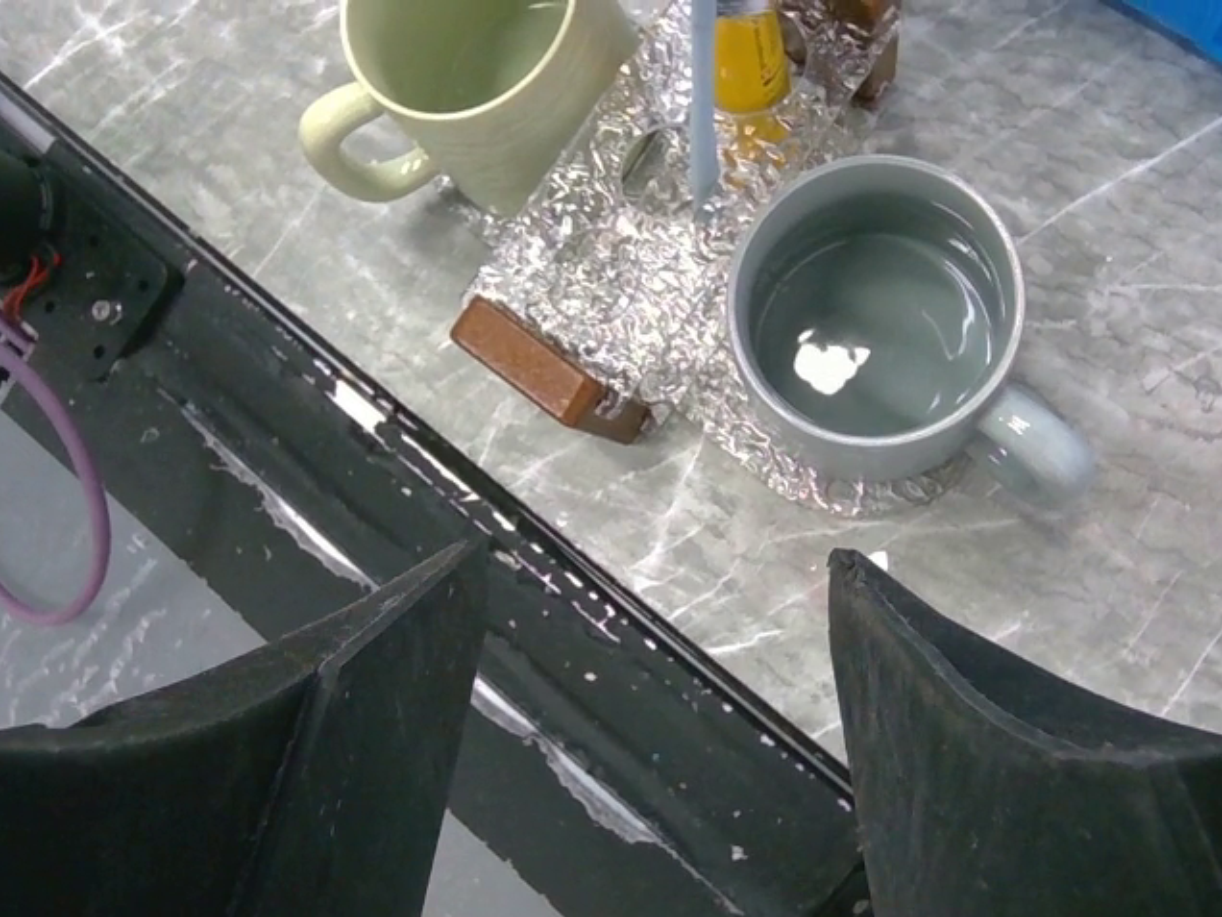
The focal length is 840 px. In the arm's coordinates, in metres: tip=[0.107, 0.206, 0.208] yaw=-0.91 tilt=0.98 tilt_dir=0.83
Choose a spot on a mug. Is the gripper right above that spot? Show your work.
Mug: pixel (485, 72)
Going straight down, the gripper lands at: (790, 547)
Offset right in the image ≈ -0.133 m
Offset up in the image ≈ 0.212 m
Image right, in the arm's axes = (cos(yaw), sin(yaw)) = (cos(-0.91), sin(-0.91)) = (0.614, -0.790)
Image up, in the arm's axes = (-sin(yaw), cos(yaw)) = (0.790, 0.614)
Move = offset right · image right + offset up · image up = -0.133 · (0.614, -0.790) + 0.212 · (0.790, 0.614) = (0.086, 0.235) m
Goal = tip + move = (0.107, 0.206) + (0.086, 0.235) = (0.193, 0.441) m
Distance to move = √(0.086² + 0.235²) = 0.250 m
Lined up (within 0.02 m)? 0.250 ≥ 0.02, so no
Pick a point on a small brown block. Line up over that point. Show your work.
Small brown block: pixel (523, 360)
Going straight down, the gripper lands at: (790, 547)
Offset right in the image ≈ -0.081 m
Offset up in the image ≈ 0.064 m
Image right, in the arm's axes = (cos(yaw), sin(yaw)) = (cos(-0.91), sin(-0.91)) = (0.614, -0.790)
Image up, in the arm's axes = (-sin(yaw), cos(yaw)) = (0.790, 0.614)
Move = offset right · image right + offset up · image up = -0.081 · (0.614, -0.790) + 0.064 · (0.790, 0.614) = (0.001, 0.103) m
Goal = tip + move = (0.107, 0.206) + (0.001, 0.103) = (0.108, 0.309) m
Distance to move = √(0.001² + 0.103²) = 0.103 m
Already lined up (within 0.02 m)? 0.103 ≥ 0.02, so no
